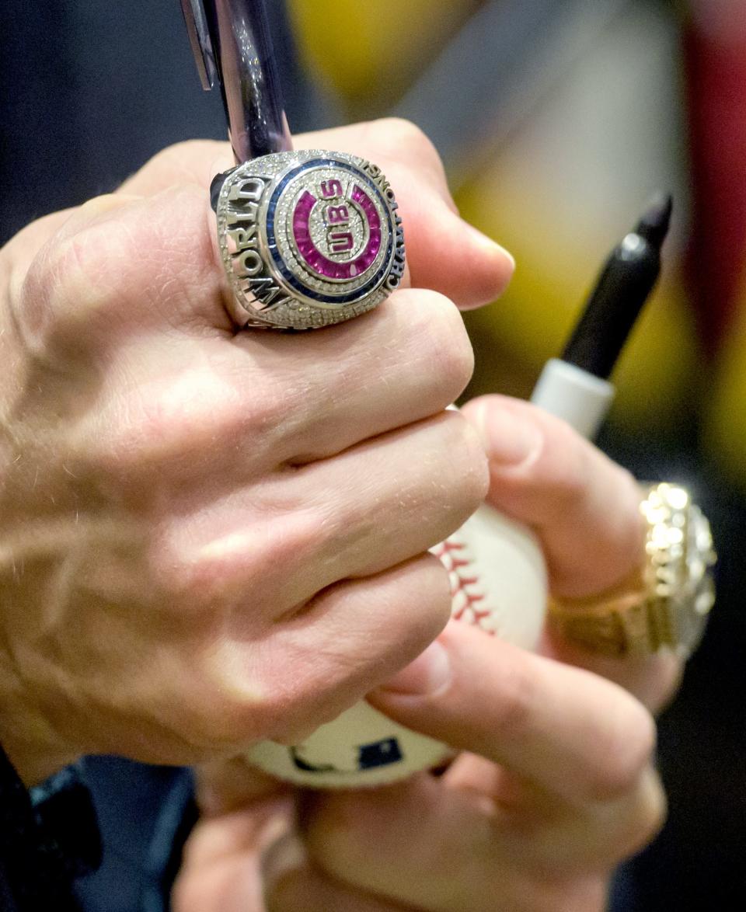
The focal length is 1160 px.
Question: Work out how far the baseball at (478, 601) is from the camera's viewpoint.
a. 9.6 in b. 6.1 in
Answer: a

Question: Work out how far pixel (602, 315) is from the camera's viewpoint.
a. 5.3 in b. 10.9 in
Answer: b

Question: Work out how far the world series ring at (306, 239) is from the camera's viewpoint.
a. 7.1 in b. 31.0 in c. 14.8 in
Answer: a

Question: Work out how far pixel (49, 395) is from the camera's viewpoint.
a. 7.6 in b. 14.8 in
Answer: a

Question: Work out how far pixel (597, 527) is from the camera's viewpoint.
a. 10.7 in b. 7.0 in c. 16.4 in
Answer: a

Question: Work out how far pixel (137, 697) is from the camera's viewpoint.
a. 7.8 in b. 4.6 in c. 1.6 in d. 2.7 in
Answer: a

